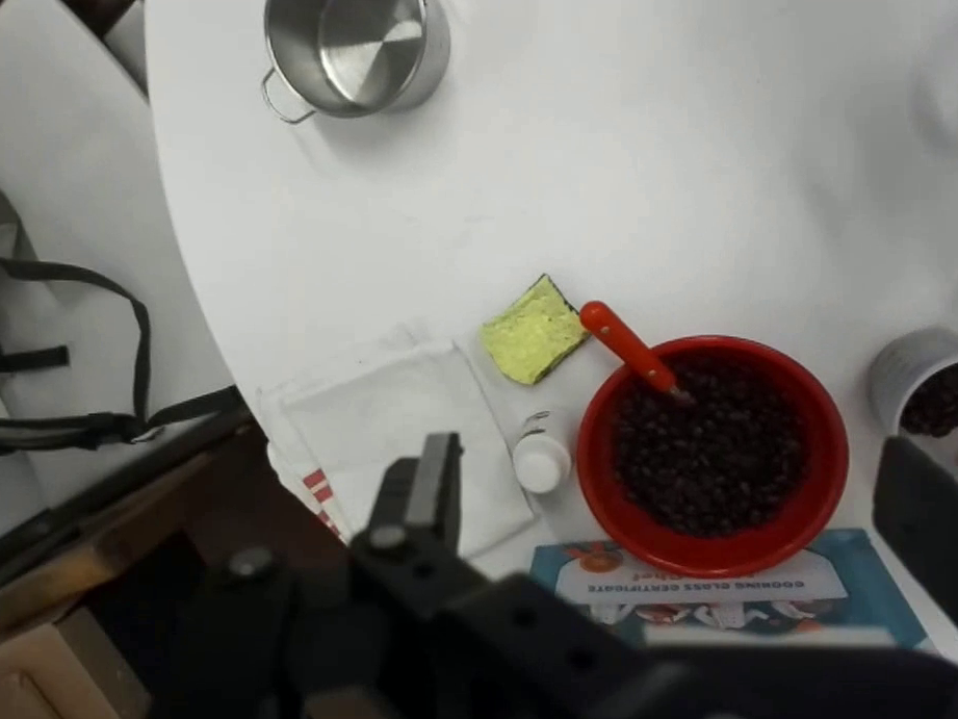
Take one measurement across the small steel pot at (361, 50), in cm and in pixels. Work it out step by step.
Actual span: about 10.6 cm
Opposite edges: (273, 61), (447, 61)
Apparent span = 447 - 273 = 174 px
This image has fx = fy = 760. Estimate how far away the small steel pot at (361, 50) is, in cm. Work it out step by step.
Depth = focal length * actual span / apparent span = 760 * 10.6 / 174 = 46.3 cm
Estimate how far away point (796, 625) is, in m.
0.405
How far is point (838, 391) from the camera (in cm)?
49.5
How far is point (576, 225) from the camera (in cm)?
50.2
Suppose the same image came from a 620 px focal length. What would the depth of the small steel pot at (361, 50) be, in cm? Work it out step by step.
Depth = focal length * actual span / apparent span = 620 * 10.6 / 174 = 37.8 cm
